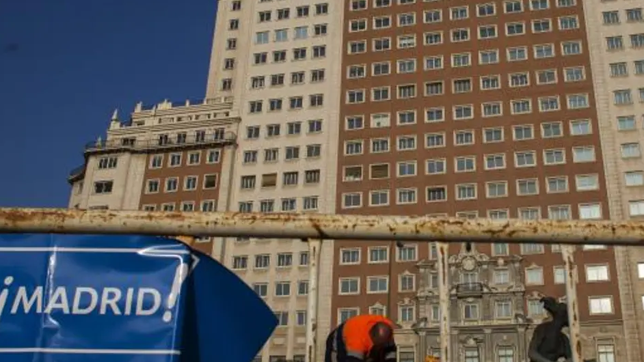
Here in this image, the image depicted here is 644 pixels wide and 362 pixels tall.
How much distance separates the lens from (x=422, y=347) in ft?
163

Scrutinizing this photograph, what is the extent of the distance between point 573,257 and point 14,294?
2.34 metres

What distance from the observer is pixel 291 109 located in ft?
206

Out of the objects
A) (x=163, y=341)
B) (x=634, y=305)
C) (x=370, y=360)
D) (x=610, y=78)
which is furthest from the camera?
(x=610, y=78)

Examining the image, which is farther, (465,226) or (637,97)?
(637,97)

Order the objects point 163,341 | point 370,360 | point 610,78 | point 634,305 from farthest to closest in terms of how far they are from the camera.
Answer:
point 610,78 > point 634,305 > point 370,360 > point 163,341

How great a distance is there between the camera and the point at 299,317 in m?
57.9

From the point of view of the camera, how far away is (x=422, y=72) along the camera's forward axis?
60971 millimetres

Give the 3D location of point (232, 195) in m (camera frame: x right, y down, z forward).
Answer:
(-7.62, 1.23, 60.00)

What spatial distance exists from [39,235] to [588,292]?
166 ft

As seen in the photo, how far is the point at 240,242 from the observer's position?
62.2 meters

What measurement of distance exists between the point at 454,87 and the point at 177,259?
58274 mm

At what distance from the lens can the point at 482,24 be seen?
61.1 meters

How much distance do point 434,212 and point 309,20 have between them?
25.3 m

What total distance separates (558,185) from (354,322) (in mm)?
49652

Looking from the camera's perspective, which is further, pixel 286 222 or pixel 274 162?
pixel 274 162

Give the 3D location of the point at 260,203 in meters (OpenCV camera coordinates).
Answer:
(-5.10, 1.90, 58.53)

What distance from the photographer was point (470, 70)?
2339 inches

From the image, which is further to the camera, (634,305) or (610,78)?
(610,78)

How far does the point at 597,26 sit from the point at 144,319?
61.3 m

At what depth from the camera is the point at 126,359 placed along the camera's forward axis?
284 cm

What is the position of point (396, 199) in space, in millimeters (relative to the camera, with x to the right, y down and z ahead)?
(6310, 1544, 56243)

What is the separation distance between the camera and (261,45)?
67.2 meters
